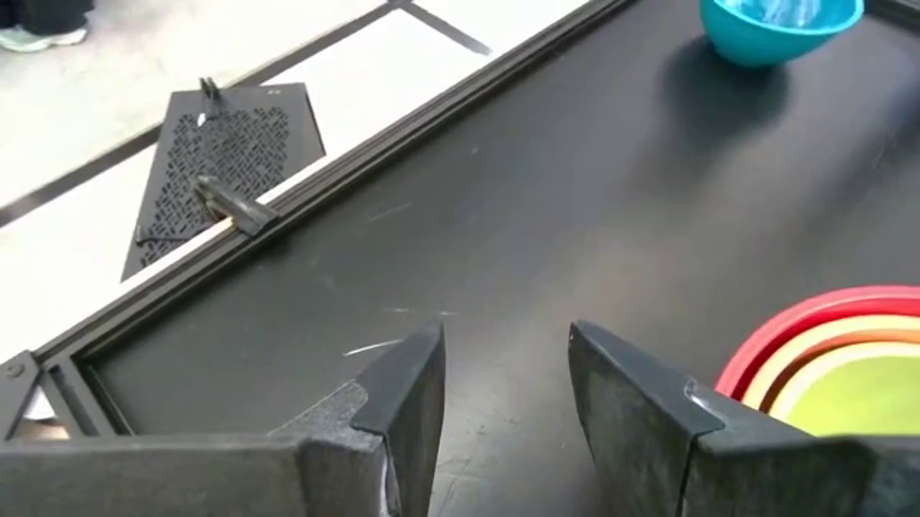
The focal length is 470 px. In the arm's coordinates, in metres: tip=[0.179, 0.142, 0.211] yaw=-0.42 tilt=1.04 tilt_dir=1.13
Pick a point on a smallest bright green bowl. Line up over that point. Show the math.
Smallest bright green bowl: pixel (851, 394)
Where the gripper would land: below the image
Gap right in the image: about 0.180 m
Gap up in the image: about 0.038 m
Image right, in the arm's axes = (cos(yaw), sin(yaw)) = (cos(-0.42), sin(-0.42)) = (0.913, -0.408)
Image up, in the arm's axes = (-sin(yaw), cos(yaw)) = (0.408, 0.913)
Move = gap right * image right + gap up * image up = 0.180 * (0.913, -0.408) + 0.038 * (0.408, 0.913) = (0.180, -0.039) m
Target = tip + move = (0.179, 0.142) + (0.180, -0.039) = (0.359, 0.103) m
Distance to move = sqrt(0.180^2 + (-0.039)^2) = 0.184 m
Lined up before the move (within 0.02 m)? 0.184 >= 0.02, so no
